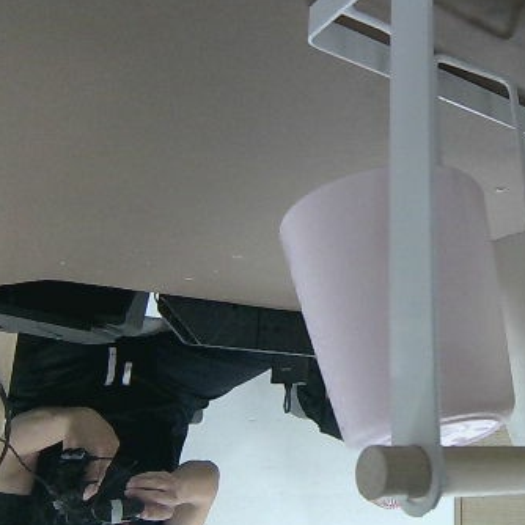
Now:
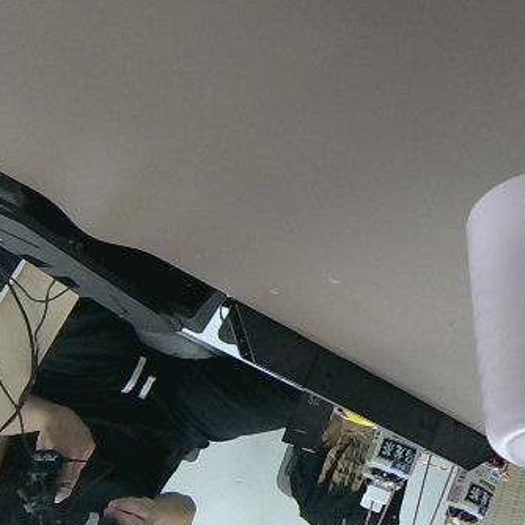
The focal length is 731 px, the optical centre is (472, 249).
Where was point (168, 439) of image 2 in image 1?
[167, 412]
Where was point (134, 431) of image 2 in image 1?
[131, 416]
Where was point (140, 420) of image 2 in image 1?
[133, 405]
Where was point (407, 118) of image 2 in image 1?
[221, 115]
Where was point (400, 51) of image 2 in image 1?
[176, 63]
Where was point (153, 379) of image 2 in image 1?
[130, 364]
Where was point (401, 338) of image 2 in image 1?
hidden
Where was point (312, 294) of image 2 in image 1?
[225, 271]
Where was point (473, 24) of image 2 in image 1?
[232, 24]
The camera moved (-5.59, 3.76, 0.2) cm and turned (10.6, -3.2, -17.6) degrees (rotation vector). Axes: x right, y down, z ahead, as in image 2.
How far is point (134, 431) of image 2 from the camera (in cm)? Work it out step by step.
In image 1: (131, 416)
Lens distortion: small
With the camera's turn undone = (131, 416) rotated by (-10.6, 3.2, 17.6) degrees = (109, 447)
Shift in x = 109 - 134 = -25 px
Pixels from centre = 109 - 472 = -363 px
Depth = (focal length * move right - pixels from centre * move ahead) / shift = (731 * (-5.59) - (-363) * 0.2) / (-25) = (-4086.29 - (-72.6)) / (-25) = -4013.69 / (-25) = 160.5 cm
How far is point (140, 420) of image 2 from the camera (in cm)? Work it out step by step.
In image 1: (133, 405)
Lens distortion: small
With the camera's turn undone = (133, 405) rotated by (-10.6, 3.2, 17.6) degrees = (115, 437)
Shift in x = 115 - 140 = -25 px
Pixels from centre = 115 - 472 = -357 px
Depth = (focal length * move right - pixels from centre * move ahead) / shift = (731 * (-5.59) - (-357) * 0.2) / (-25) = (-4086.29 - (-71.4)) / (-25) = -4014.89 / (-25) = 160.6 cm
